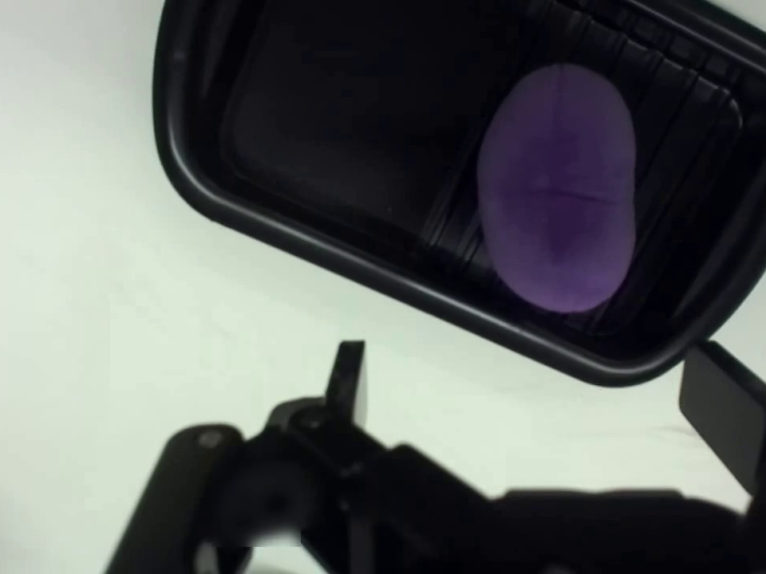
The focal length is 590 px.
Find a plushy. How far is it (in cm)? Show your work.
Position in the image: (559, 191)
Endpoints: (556, 64), (556, 312)
Size in pixels = 312 - 64 = 248 px
Actual size: about 8.6 cm
Distance from the camera = focal length * actual size / size in pixels = 590 * 8.6 / 248 = 20.5 cm
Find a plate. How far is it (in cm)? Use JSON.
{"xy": [364, 128], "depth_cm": 25.2}
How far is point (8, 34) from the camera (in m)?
0.240
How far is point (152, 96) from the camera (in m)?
0.224
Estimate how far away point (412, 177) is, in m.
0.257
